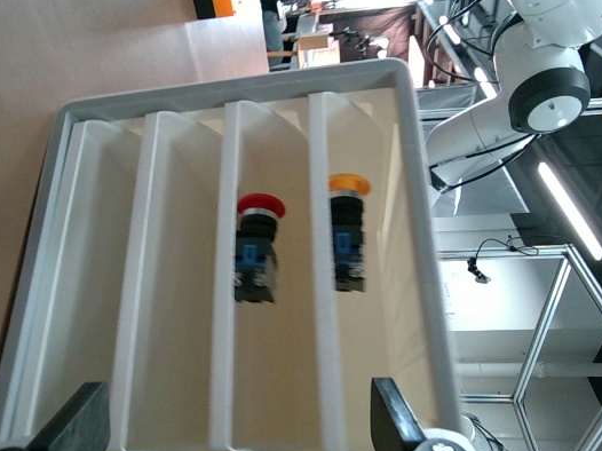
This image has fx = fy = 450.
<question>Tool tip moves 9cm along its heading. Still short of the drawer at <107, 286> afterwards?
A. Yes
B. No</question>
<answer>A. Yes</answer>
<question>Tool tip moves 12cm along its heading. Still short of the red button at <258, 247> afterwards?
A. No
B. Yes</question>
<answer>B. Yes</answer>
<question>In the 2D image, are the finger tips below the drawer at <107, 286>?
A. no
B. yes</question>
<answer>B. yes</answer>
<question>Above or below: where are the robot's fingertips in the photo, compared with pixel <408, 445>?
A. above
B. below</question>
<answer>A. above</answer>
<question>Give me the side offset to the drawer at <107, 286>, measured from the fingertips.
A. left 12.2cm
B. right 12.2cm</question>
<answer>A. left 12.2cm</answer>
